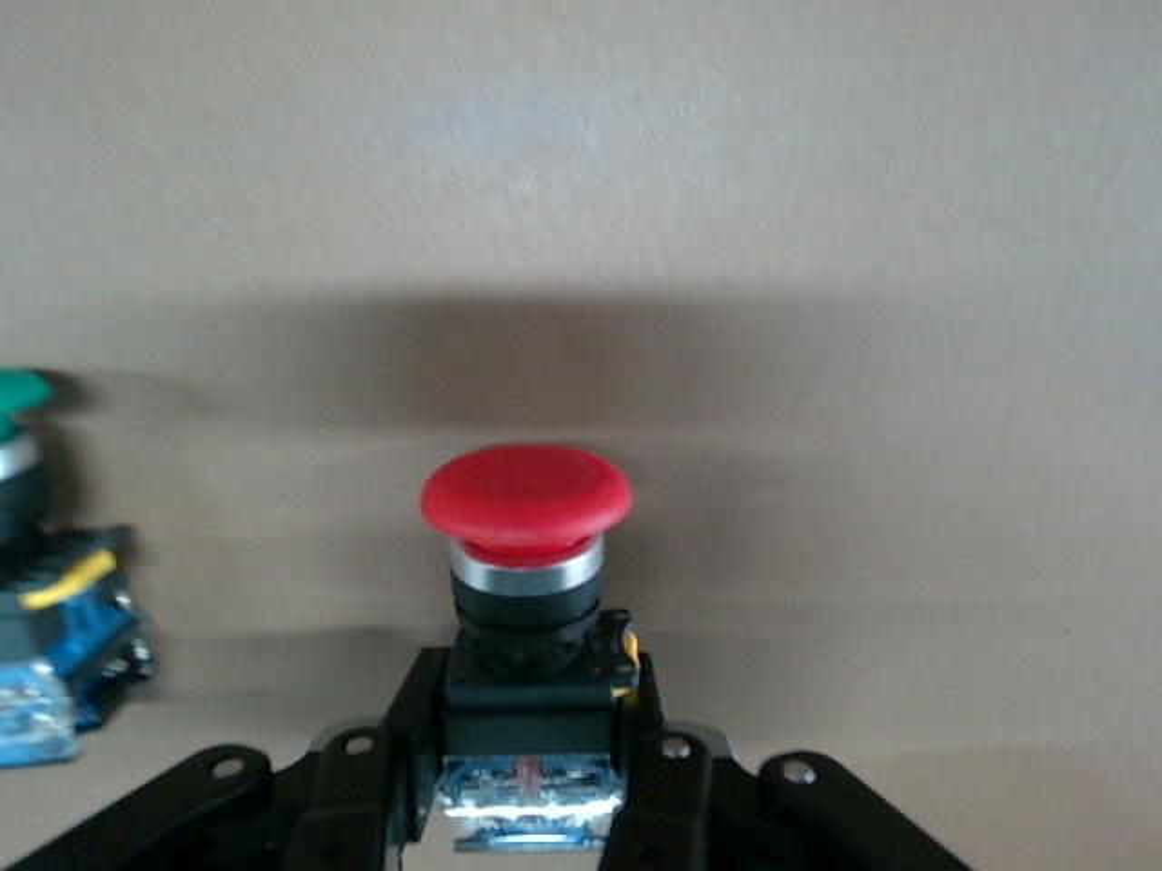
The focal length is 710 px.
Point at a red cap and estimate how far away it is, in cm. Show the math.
Location: (521, 503)
Edges: (422, 506), (630, 506)
Span in pixels = 630 − 422 = 208 px
True span ≈ 3.9 cm
Depth = focal length × true span ÷ span in pixels = 710 × 3.9 ÷ 208 = 13.3 cm
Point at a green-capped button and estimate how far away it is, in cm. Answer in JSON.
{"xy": [26, 391], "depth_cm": 13.8}
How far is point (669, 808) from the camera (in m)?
0.100
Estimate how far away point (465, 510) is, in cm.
12.6
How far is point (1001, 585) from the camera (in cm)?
16.6
